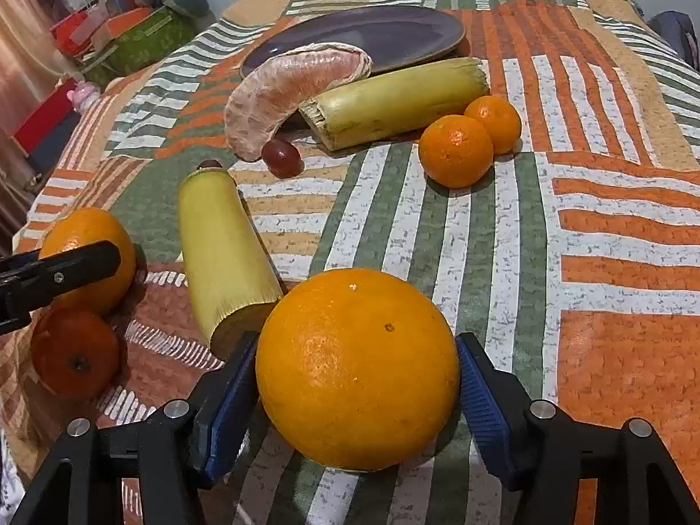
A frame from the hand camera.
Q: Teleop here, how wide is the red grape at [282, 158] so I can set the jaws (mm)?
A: About 21 mm.
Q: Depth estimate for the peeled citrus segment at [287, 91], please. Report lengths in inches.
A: About 7.8 in.
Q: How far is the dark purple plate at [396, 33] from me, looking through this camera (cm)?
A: About 27.4 cm.
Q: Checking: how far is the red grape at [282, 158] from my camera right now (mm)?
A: About 194 mm.
